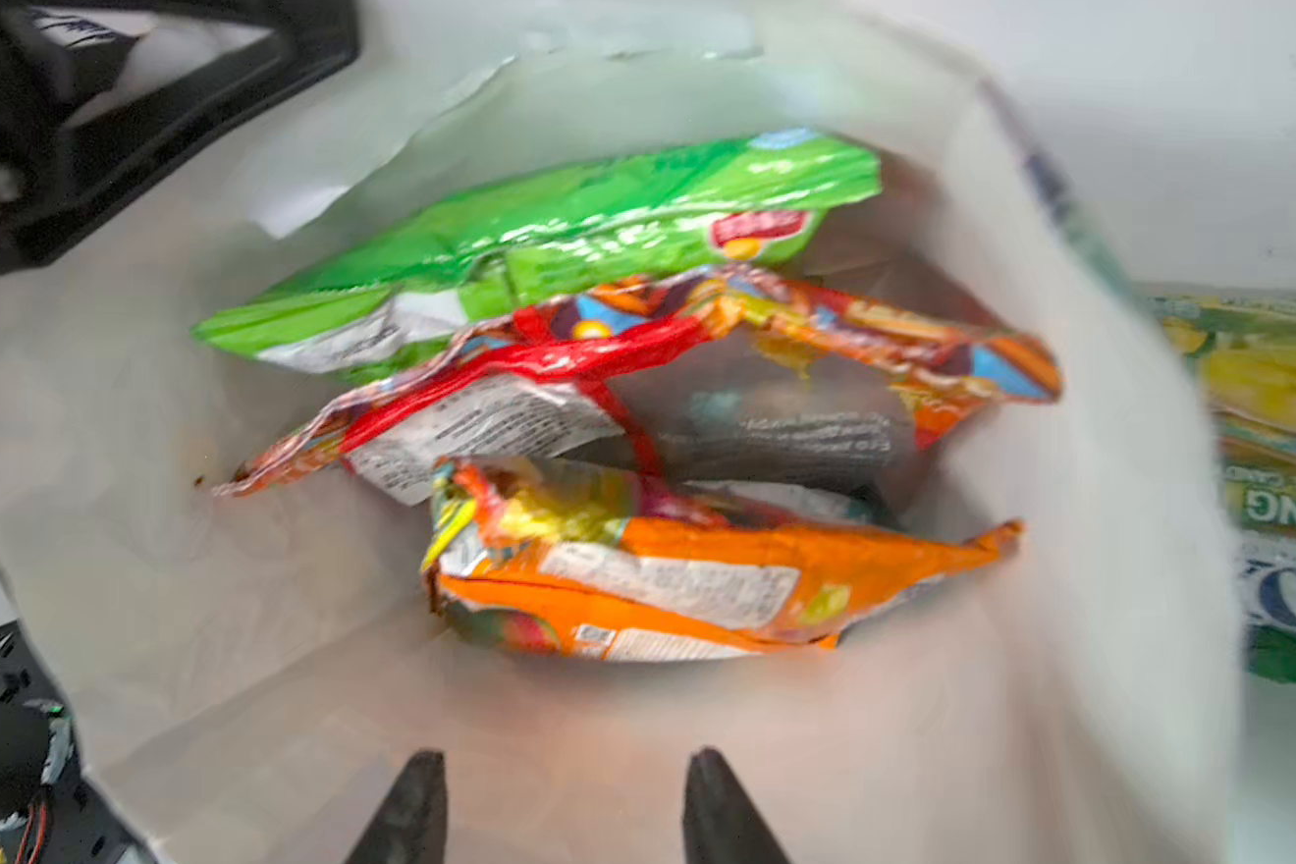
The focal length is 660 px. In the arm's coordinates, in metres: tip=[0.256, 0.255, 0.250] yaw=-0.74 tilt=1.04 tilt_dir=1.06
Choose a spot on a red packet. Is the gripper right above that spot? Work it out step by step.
Red packet: pixel (541, 354)
Where the gripper would land: (762, 816)
Error right in the picture ≈ -0.016 m
Error up in the picture ≈ 0.091 m
Picture right, in the arm's axes = (cos(yaw), sin(yaw)) = (cos(-0.74), sin(-0.74)) = (0.738, -0.674)
Picture up, in the arm's axes = (-sin(yaw), cos(yaw)) = (0.674, 0.738)
Move = error right × picture right + error up × picture up = -0.016 × (0.738, -0.674) + 0.091 × (0.674, 0.738) = (0.050, 0.078) m
Goal = tip + move = (0.256, 0.255) + (0.050, 0.078) = (0.306, 0.333) m
Distance to move = √(0.050² + 0.078²) = 0.093 m
Lined up (within 0.02 m)? 0.093 ≥ 0.02, so no
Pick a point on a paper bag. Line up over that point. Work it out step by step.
Paper bag: pixel (113, 456)
Where the gripper would land: (762, 816)
Error right in the picture ≈ -0.120 m
Error up in the picture ≈ 0.069 m
Picture right, in the arm's axes = (cos(yaw), sin(yaw)) = (cos(-0.74), sin(-0.74)) = (0.738, -0.674)
Picture up, in the arm's axes = (-sin(yaw), cos(yaw)) = (0.674, 0.738)
Move = error right × picture right + error up × picture up = -0.120 × (0.738, -0.674) + 0.069 × (0.674, 0.738) = (-0.042, 0.132) m
Goal = tip + move = (0.256, 0.255) + (-0.042, 0.132) = (0.214, 0.387) m
Distance to move = √((-0.042)² + 0.132²) = 0.139 m
Lined up to begin with (within 0.02 m)? 0.139 ≥ 0.02, so no
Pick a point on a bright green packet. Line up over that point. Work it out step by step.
Bright green packet: pixel (541, 231)
Where the gripper would land: (762, 816)
Error right in the picture ≈ -0.007 m
Error up in the picture ≈ 0.105 m
Picture right, in the arm's axes = (cos(yaw), sin(yaw)) = (cos(-0.74), sin(-0.74)) = (0.738, -0.674)
Picture up, in the arm's axes = (-sin(yaw), cos(yaw)) = (0.674, 0.738)
Move = error right × picture right + error up × picture up = -0.007 × (0.738, -0.674) + 0.105 × (0.674, 0.738) = (0.066, 0.082) m
Goal = tip + move = (0.256, 0.255) + (0.066, 0.082) = (0.322, 0.337) m
Distance to move = √(0.066² + 0.082²) = 0.105 m
Lined up to begin with (within 0.02 m)? 0.105 ≥ 0.02, so no
